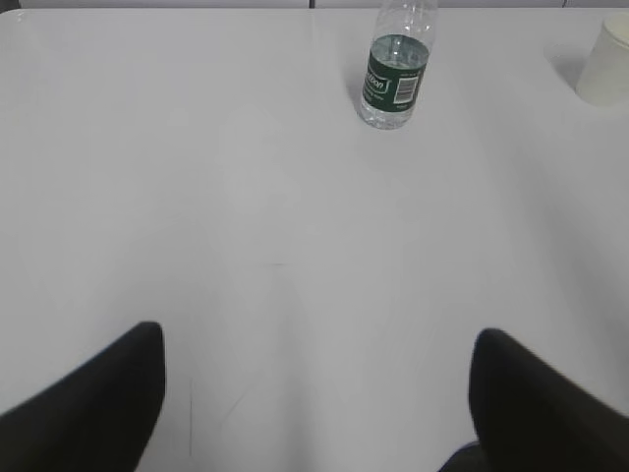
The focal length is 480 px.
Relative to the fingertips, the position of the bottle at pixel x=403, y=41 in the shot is higher.
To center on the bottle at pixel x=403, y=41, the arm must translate right.
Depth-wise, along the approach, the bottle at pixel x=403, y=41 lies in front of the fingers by 367 millimeters.
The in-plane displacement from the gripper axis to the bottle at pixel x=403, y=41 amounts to 76 millimeters to the right and 65 millimeters up.
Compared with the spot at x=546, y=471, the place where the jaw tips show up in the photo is higher.
